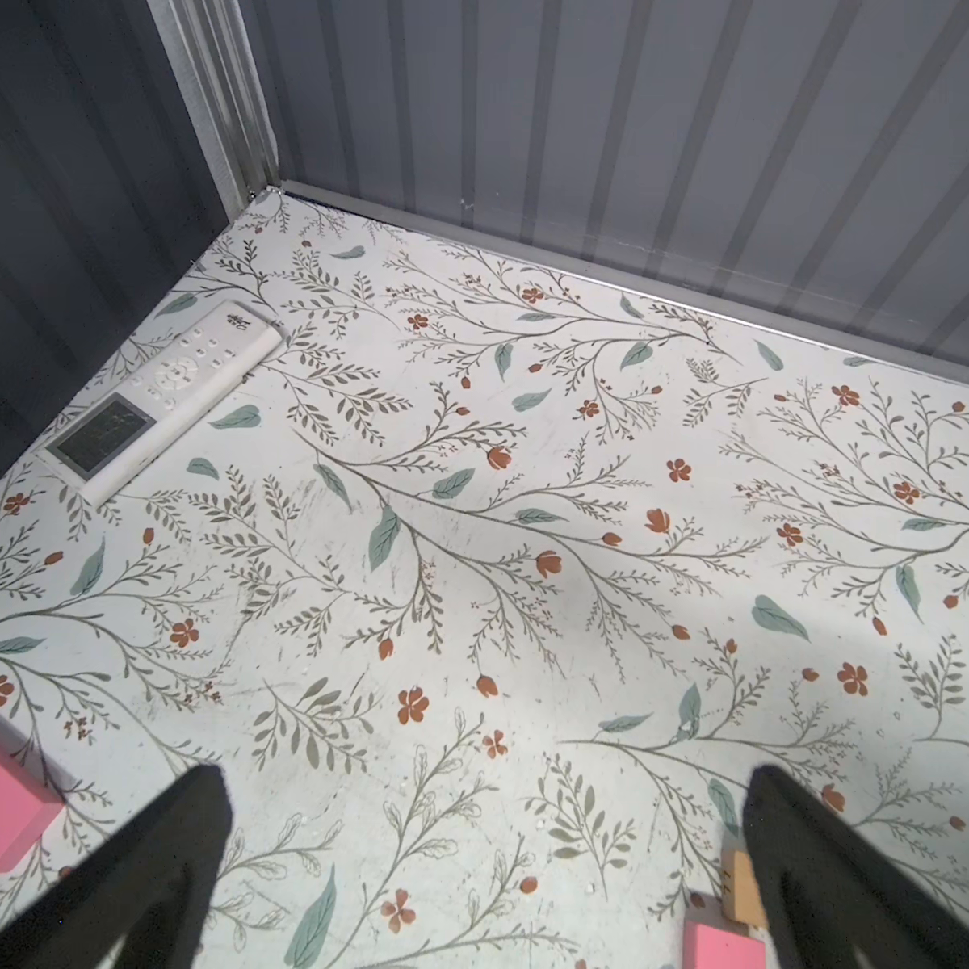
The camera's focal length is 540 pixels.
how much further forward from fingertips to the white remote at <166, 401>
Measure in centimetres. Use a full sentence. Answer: The forward offset of the white remote at <166, 401> from the gripper's fingertips along the gripper's pointing direction is 26.5cm.
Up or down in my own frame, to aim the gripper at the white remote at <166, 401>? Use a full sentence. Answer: In the end effector's frame, the vertical direction toward the white remote at <166, 401> is down.
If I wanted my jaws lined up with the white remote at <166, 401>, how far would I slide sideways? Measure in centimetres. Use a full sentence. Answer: For the fingers to line up with the white remote at <166, 401>, the hand should shift 19.9cm to the left.
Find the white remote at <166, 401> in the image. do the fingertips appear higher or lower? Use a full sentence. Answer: In the image, the fingertips appear lower than the white remote at <166, 401>.
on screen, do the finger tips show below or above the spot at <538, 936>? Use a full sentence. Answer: In the picture, the finger tips are above the spot at <538, 936>.
